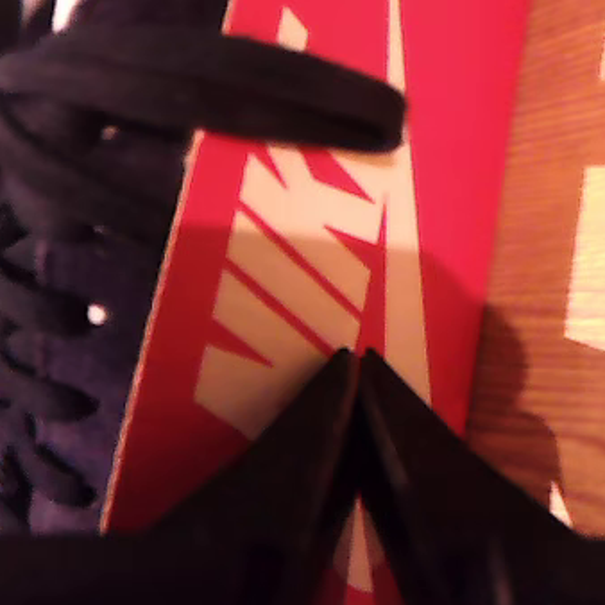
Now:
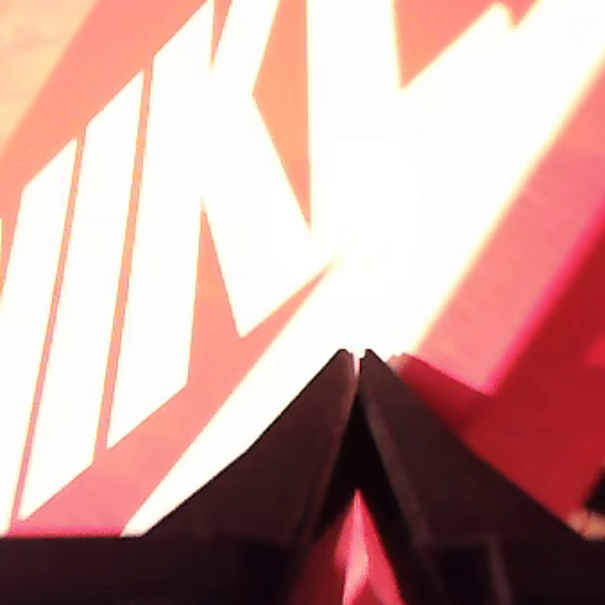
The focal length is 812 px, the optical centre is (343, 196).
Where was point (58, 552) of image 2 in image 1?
on the gripper
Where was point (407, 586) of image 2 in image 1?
on the gripper
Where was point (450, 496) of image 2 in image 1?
on the gripper
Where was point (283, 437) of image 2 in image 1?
on the gripper
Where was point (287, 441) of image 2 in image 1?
on the gripper
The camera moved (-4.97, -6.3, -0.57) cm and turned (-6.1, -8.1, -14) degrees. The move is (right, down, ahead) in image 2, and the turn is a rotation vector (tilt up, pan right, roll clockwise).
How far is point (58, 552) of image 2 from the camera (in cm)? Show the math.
In image 1: it moves with the camera, so can't triangulate
Depth by eye ≈ 5.7 cm
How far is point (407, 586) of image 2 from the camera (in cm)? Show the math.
In image 1: it moves with the camera, so can't triangulate
Depth by eye ≈ 8.7 cm
